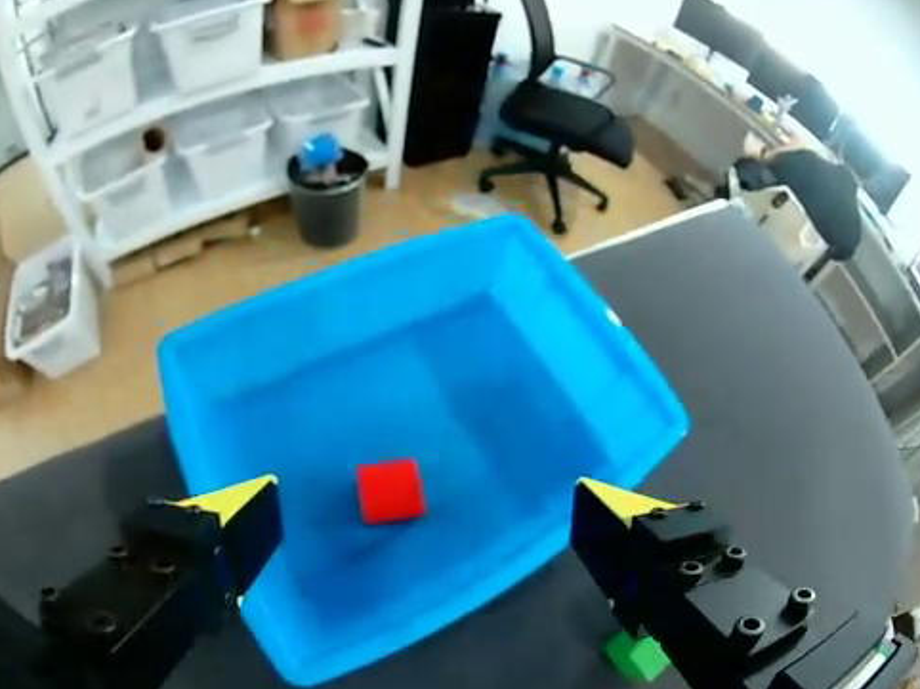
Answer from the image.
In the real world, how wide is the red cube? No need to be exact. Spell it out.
three centimetres
